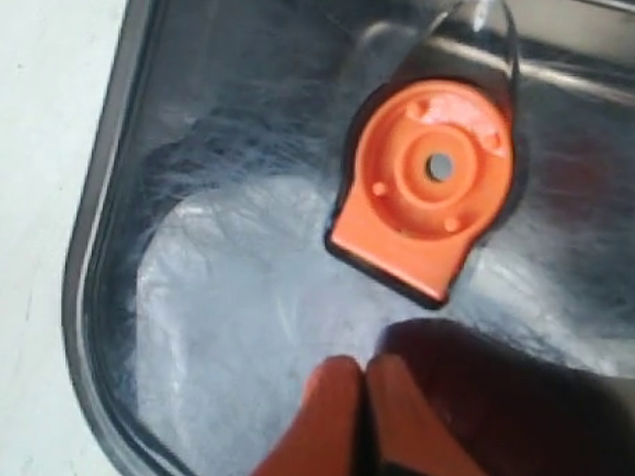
How far does the camera sit from pixel column 52, row 346, in millimeters?
It's about 234 millimetres away.
How far does the camera sit from pixel column 31, row 465, in millimeters?
It's about 247 millimetres away.
How far does the camera sit from pixel column 28, row 276, in millimeters?
It's about 235 millimetres away.
How far does the camera sit from pixel column 75, row 178, in millimeters?
It's about 219 millimetres away.
How far does the camera sit from pixel column 67, row 100, in millimeters?
It's about 216 millimetres away.
How far does the camera sit from pixel column 373, row 390, in millimeters?
It's about 101 millimetres away.
How much distance separates the camera from pixel column 352, row 421, in millimeters?
Somewhere near 93 millimetres.
Pixel column 31, row 465 to pixel column 52, row 346, how far, in millimeters?
Looks like 47 millimetres.
